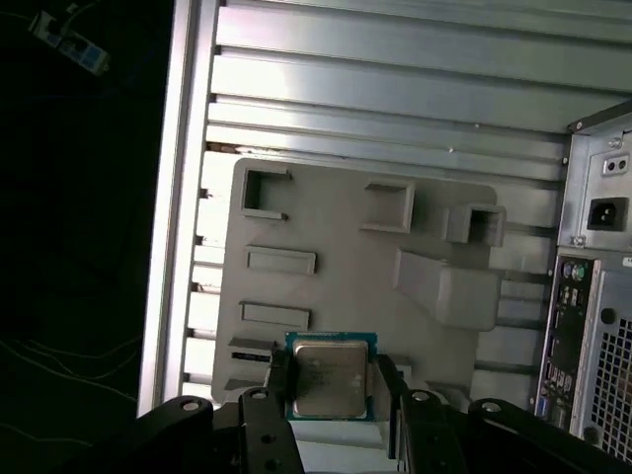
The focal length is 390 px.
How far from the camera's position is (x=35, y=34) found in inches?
44.54

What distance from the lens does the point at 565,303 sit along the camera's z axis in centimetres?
30.0

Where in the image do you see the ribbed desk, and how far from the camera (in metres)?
(395, 89), 0.322 metres

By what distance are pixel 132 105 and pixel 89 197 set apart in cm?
30.3

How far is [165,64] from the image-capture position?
3.705 feet

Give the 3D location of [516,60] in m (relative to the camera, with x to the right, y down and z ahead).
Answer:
(0.167, -0.151, 0.319)

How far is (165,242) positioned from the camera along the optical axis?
32.9cm

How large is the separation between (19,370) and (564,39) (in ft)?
5.020

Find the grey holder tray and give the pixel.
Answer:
(337,246)

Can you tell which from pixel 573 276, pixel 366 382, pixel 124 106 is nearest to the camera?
pixel 366 382

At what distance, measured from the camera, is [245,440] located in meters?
0.089

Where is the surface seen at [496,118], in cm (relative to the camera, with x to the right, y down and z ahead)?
(15.1, -10.5, 32.2)

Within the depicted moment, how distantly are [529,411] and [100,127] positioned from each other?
4.082 ft

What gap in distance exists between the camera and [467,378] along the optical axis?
1.073 feet

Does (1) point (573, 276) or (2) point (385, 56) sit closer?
(1) point (573, 276)

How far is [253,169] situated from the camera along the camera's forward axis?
0.285 metres

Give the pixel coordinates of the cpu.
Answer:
[328, 367]

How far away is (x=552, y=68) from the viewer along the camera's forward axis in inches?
12.54

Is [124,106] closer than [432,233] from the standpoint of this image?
No

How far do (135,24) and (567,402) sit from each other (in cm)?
132.9
